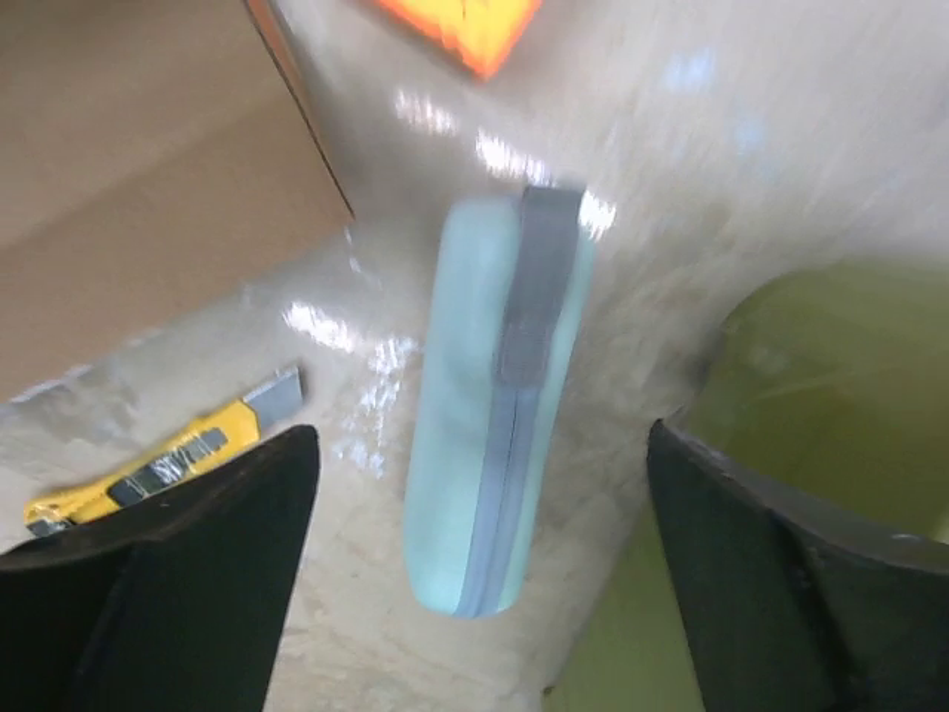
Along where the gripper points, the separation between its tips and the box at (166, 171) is 12.6cm.
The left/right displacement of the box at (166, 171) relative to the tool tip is 12.7cm left.
